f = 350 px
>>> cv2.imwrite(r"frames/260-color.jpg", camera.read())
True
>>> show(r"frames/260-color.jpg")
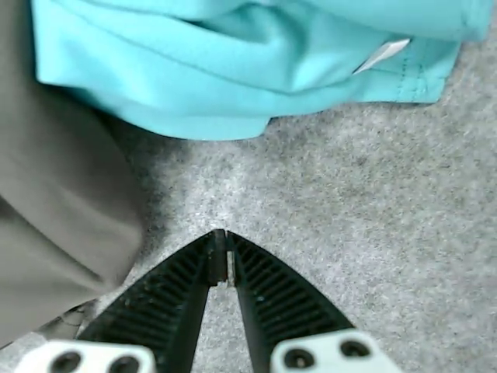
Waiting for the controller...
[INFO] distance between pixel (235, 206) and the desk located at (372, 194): 5.9 cm
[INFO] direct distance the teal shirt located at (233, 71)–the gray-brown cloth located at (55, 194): 7.1 cm
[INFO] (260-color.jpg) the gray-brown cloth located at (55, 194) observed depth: 11.4 cm
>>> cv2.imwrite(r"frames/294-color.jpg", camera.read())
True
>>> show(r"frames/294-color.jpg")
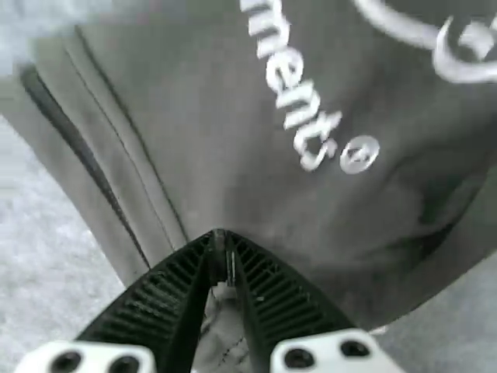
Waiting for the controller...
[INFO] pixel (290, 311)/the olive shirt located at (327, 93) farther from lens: the olive shirt located at (327, 93)
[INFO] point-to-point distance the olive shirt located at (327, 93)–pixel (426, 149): 4.3 cm
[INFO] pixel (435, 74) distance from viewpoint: 12.8 cm
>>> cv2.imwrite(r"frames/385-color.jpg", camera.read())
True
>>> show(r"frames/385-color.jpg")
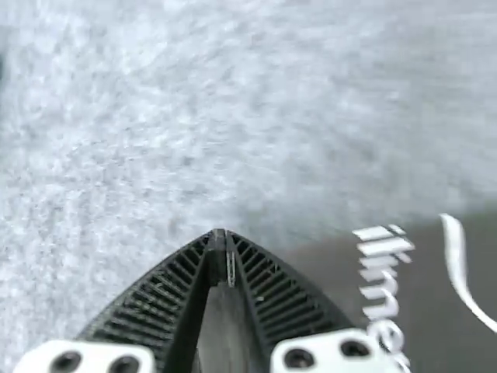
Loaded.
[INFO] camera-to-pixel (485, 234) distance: 13.8 cm
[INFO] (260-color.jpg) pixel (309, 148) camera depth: 14.6 cm
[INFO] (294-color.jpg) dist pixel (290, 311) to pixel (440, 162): 8.7 cm
